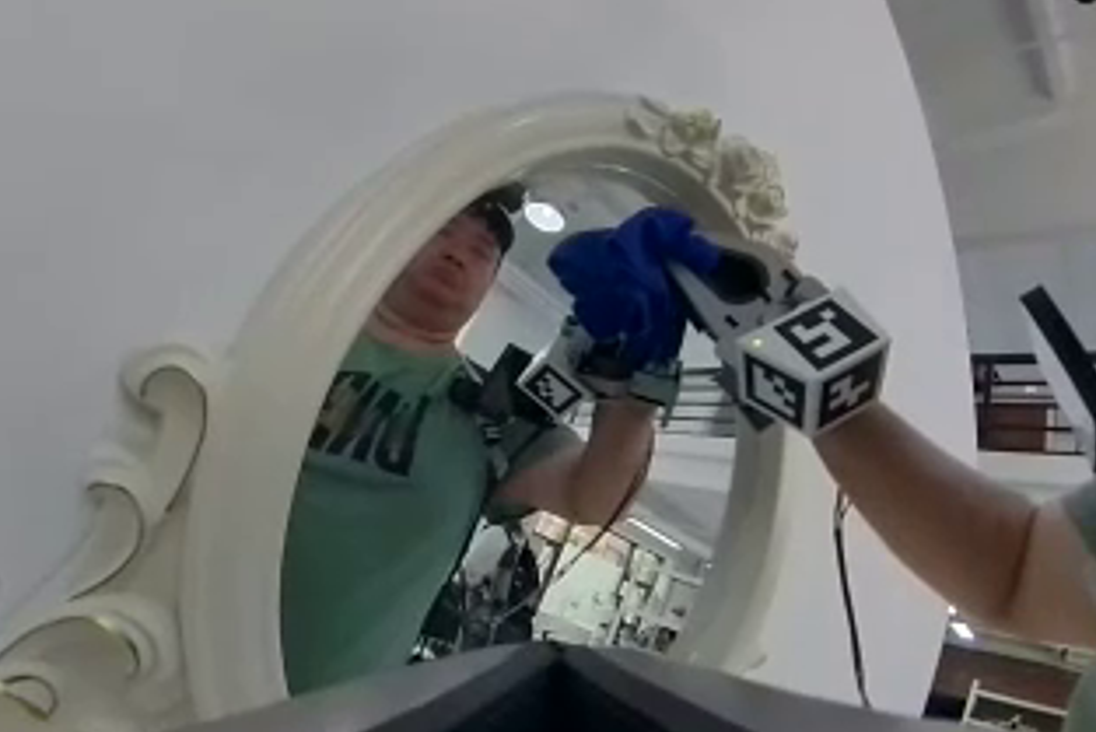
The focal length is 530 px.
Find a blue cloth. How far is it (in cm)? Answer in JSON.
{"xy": [614, 271], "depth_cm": 41.3}
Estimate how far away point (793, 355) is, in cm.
32.4
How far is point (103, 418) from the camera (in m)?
0.213
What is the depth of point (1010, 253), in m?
3.861
